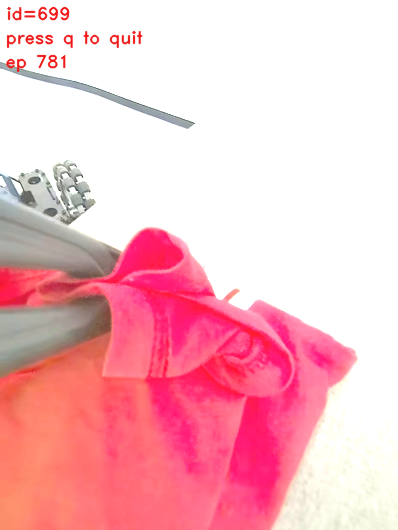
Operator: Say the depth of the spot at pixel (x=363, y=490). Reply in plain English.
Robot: 106 mm.
